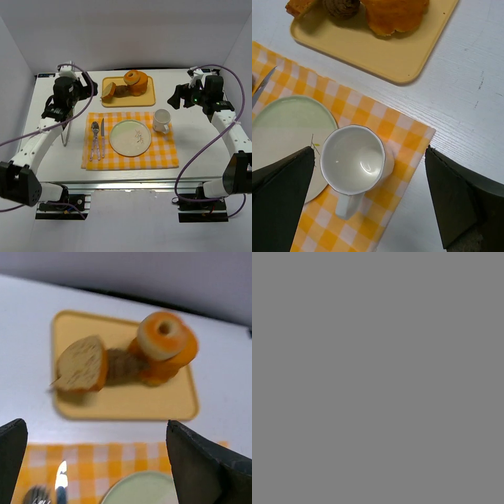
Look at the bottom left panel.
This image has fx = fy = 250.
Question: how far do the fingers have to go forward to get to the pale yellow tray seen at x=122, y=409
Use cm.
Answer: 20.2 centimeters

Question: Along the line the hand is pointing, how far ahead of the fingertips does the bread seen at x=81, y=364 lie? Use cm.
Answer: 21.9 centimeters

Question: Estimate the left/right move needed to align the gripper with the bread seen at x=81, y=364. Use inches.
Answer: Left: 1.4 inches

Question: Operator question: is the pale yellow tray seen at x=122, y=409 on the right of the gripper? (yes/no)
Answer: Yes

